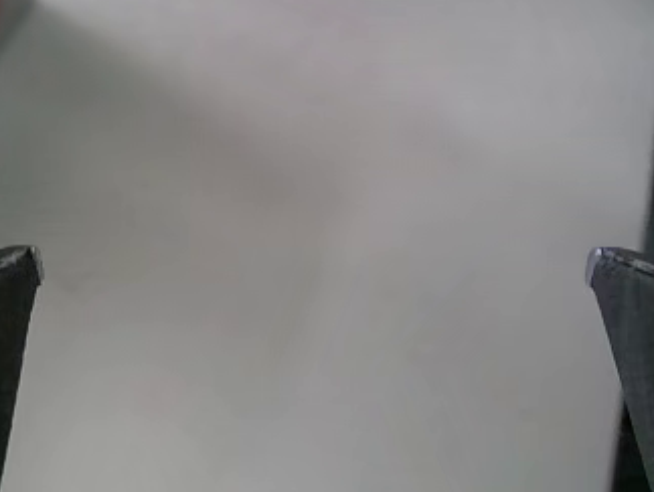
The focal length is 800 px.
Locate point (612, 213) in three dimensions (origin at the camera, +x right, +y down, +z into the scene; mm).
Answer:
(93, -11, 273)

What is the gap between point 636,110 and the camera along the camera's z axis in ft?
1.003

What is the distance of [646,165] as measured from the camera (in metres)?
0.295

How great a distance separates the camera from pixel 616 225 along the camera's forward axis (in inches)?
10.68

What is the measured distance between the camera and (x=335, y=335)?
199mm

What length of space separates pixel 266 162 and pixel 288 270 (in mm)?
31

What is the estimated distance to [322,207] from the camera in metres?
0.214

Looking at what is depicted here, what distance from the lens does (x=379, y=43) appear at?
0.253 metres

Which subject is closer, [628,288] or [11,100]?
[628,288]

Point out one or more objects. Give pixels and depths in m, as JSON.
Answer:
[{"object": "bare desk", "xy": [341, 134], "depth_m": 0.229}]

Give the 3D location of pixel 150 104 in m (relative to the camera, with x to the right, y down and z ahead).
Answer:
(-0.045, -0.036, 0.201)

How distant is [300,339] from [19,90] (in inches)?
3.54

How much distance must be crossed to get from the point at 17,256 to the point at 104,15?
0.434 ft

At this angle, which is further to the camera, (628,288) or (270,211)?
(270,211)

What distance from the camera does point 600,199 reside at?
0.895ft

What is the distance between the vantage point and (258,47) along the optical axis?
22.8 centimetres

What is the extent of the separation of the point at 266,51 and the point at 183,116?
3.8 centimetres
